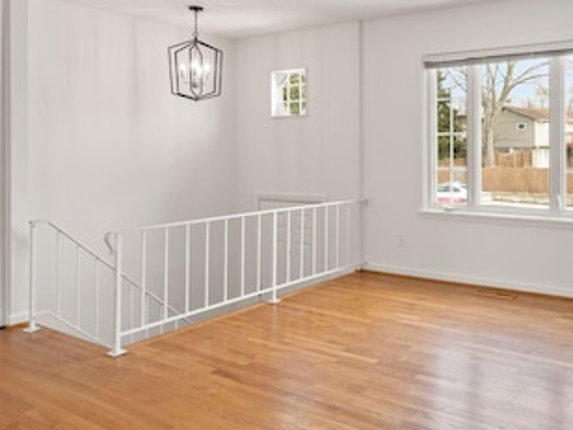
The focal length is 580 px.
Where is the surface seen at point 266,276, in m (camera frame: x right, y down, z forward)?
(-0.16, 0.62, 6.36)

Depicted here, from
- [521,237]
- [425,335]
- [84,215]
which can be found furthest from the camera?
[84,215]

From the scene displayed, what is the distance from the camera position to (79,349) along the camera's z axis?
3.81m

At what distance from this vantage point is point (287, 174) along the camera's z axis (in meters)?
6.07

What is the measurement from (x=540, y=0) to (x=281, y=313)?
121 inches

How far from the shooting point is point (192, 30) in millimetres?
5958

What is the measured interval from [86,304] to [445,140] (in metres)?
3.37

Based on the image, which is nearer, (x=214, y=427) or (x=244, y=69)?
(x=214, y=427)

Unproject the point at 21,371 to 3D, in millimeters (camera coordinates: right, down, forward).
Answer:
(-1353, 794, 3493)

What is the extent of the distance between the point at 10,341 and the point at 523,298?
3484 mm

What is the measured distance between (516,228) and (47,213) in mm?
3764

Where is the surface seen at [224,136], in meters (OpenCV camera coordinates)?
(-0.64, -0.87, 6.44)

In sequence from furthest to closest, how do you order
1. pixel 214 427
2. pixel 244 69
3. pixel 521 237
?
pixel 244 69, pixel 521 237, pixel 214 427

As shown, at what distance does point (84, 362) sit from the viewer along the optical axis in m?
3.58

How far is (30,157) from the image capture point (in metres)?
4.94

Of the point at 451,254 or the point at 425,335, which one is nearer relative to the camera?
the point at 425,335

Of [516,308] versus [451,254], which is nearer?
[516,308]

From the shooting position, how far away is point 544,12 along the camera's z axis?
4087 millimetres

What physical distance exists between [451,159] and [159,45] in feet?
9.83

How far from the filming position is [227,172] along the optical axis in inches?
256

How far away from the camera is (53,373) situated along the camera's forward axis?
3437 mm

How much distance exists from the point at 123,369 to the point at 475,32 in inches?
138

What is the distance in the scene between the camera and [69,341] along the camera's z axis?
395 centimetres
